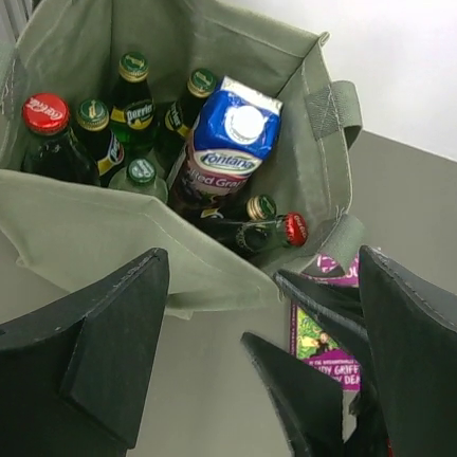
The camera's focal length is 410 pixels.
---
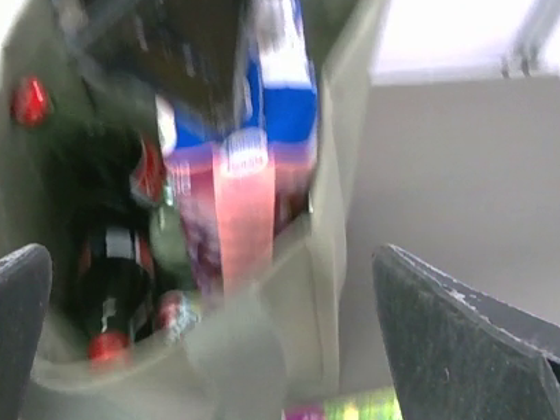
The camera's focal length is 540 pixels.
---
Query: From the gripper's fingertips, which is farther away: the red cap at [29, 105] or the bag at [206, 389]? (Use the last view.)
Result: The red cap
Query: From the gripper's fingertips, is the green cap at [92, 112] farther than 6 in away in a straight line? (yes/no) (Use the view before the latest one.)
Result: Yes
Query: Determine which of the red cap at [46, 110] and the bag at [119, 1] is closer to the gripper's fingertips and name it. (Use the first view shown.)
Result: The red cap
